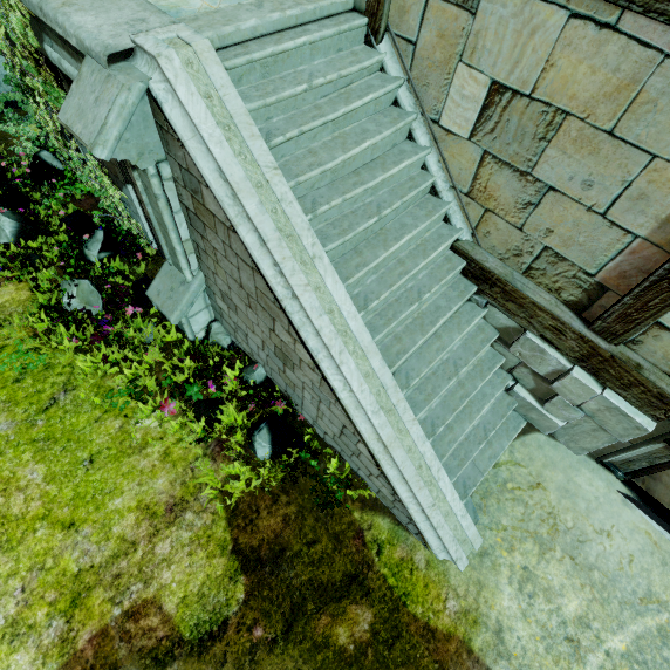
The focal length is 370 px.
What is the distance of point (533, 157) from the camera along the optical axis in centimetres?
379

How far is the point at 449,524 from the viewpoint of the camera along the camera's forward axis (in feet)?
14.9

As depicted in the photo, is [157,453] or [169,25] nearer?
[169,25]

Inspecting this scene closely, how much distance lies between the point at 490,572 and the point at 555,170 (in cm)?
462

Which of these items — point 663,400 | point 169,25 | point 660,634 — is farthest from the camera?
point 660,634

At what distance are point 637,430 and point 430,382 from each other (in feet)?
7.61

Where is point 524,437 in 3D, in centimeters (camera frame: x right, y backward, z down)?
(272, -547, 148)

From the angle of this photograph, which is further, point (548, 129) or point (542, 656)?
point (542, 656)

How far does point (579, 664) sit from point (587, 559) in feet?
3.67

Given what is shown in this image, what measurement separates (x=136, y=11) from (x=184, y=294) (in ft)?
9.44

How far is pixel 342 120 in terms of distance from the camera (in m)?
3.99

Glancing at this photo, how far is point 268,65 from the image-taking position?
356cm

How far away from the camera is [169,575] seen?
4.27 metres

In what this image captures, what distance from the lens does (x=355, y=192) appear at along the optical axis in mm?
3950

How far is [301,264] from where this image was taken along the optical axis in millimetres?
3513

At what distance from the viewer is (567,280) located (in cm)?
427

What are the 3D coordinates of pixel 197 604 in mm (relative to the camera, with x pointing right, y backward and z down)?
(-1552, -4161, 3035)

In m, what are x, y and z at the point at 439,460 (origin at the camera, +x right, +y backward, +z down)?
(1.27, -4.60, 1.54)

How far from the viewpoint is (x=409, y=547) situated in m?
4.69

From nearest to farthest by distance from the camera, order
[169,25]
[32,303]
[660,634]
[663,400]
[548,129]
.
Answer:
[169,25] → [548,129] → [663,400] → [660,634] → [32,303]

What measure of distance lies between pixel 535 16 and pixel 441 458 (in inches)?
174

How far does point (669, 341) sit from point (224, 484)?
5267 millimetres
